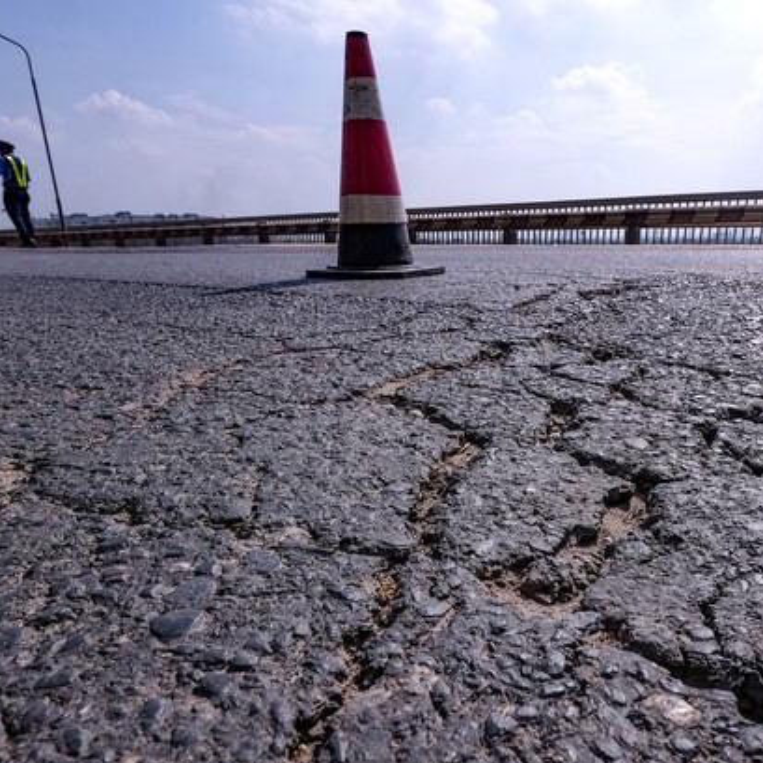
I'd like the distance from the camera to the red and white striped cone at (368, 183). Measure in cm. 230.7 cm.
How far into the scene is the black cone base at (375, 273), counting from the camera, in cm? 230.4 cm.
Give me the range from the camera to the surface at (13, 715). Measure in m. 0.723 m.
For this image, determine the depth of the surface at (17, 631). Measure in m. 0.783 m.
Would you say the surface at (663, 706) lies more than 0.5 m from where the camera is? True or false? True.
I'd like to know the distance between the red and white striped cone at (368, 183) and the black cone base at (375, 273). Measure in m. 0.258 m.
